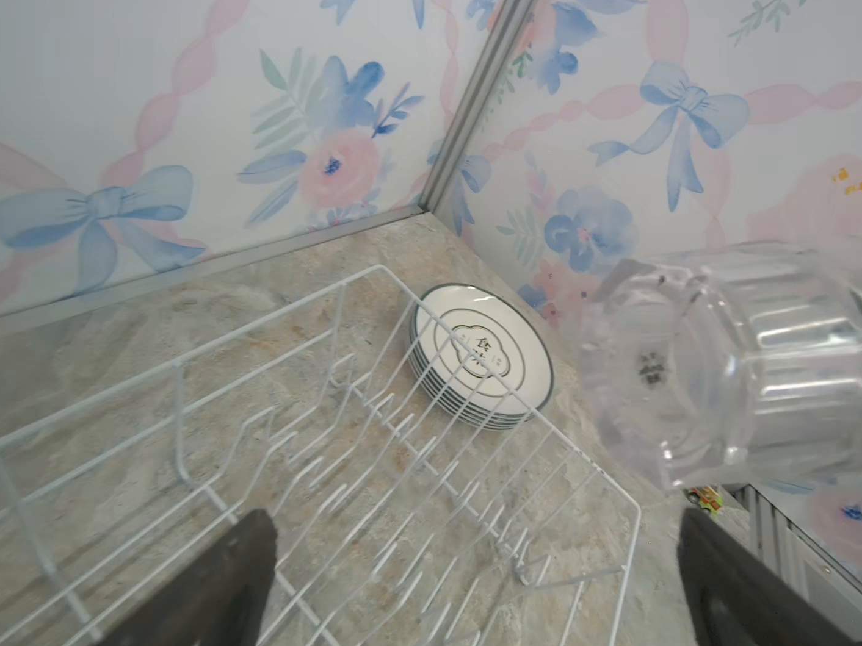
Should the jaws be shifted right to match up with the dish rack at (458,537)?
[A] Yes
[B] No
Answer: [B]
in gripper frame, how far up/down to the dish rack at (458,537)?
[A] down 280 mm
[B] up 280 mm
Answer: [A]
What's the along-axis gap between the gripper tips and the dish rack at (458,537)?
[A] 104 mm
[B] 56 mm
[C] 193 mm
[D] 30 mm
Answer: [C]
